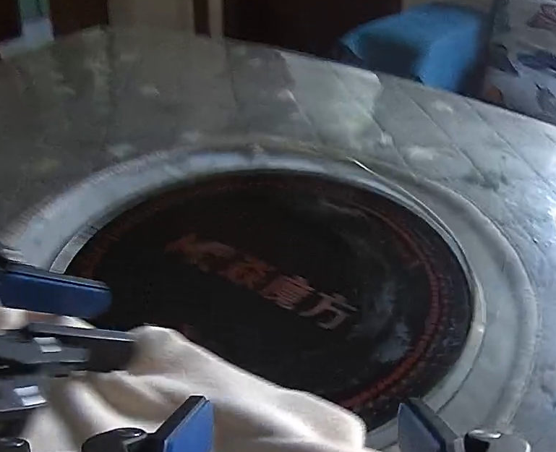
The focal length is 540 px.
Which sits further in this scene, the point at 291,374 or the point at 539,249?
the point at 539,249

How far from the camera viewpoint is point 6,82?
0.59m

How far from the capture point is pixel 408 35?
4.023ft

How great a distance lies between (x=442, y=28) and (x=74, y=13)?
1.68 m

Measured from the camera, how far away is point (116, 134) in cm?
43.4

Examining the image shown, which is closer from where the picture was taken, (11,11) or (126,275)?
(126,275)

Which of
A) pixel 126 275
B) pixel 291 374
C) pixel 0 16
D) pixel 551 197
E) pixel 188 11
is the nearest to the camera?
pixel 291 374

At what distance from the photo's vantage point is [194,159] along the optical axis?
0.40 m

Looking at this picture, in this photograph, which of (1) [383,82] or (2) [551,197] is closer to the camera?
(2) [551,197]

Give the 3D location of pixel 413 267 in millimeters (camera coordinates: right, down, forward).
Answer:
(74, 22, 289)

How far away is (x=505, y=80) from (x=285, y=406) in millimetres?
1483

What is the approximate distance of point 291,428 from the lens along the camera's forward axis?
170 millimetres

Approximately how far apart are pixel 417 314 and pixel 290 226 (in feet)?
0.32

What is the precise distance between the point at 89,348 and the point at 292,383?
86 millimetres

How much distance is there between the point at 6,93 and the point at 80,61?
0.376ft

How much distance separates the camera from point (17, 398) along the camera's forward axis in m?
0.14

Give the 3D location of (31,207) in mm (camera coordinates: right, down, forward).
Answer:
(-169, -16, 342)

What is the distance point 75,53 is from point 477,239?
0.59 meters

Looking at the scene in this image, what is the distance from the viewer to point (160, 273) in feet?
0.94

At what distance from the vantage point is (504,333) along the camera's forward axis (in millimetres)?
243

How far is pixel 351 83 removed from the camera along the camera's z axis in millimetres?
534

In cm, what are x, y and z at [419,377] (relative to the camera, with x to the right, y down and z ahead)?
(6.2, 6.6, 22.2)

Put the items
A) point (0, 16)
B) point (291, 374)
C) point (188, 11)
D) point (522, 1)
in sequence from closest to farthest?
1. point (291, 374)
2. point (522, 1)
3. point (188, 11)
4. point (0, 16)
